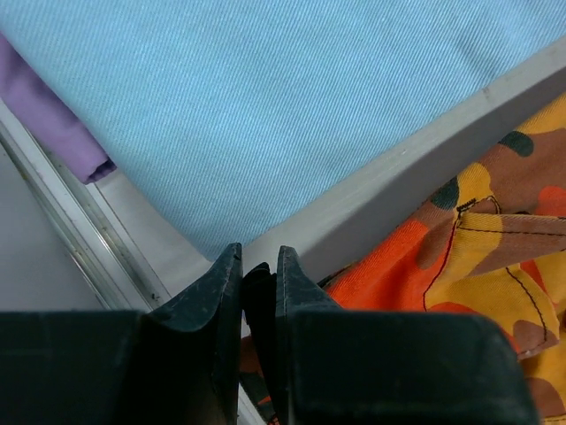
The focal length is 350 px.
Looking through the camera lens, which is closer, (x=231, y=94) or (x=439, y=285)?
(x=231, y=94)

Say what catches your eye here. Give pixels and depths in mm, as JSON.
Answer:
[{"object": "trousers", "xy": [494, 221], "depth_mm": 169}]

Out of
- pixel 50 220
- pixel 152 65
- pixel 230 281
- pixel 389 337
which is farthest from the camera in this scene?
pixel 50 220

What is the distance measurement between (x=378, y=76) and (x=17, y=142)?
20.4 cm

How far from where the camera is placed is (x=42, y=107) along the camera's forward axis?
141 mm

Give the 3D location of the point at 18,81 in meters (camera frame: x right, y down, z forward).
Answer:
(-0.105, -0.055, 0.139)

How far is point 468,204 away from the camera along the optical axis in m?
0.169

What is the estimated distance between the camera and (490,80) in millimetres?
150

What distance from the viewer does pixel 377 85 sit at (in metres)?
0.148

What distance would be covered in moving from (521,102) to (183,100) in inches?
6.29

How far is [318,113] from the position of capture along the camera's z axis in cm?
15.0

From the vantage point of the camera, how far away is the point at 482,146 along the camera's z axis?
0.177m

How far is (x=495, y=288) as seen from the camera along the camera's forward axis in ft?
0.606

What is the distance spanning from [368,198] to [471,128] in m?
0.062

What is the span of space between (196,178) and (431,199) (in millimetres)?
112

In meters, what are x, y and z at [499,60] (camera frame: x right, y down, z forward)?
(0.096, -0.067, 0.147)

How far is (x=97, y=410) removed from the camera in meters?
0.032

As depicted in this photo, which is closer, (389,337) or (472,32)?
(389,337)
